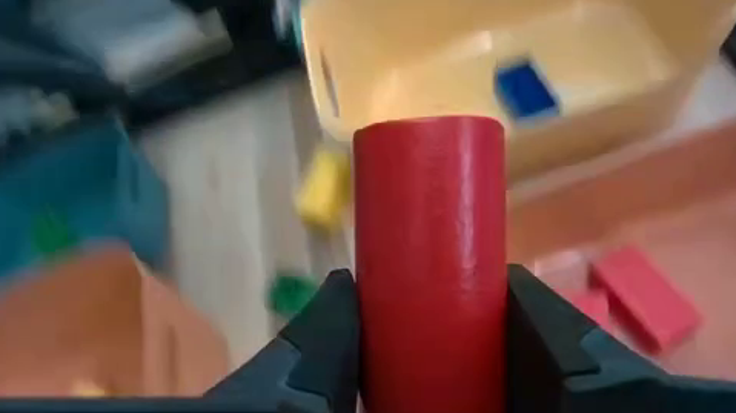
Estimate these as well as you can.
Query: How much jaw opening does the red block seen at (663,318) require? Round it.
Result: About 3 centimetres.
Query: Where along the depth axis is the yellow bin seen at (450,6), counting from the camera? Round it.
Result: About 43 centimetres.
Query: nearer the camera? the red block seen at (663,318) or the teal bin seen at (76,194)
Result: The red block.
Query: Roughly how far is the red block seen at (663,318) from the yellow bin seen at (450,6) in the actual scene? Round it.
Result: About 30 centimetres.
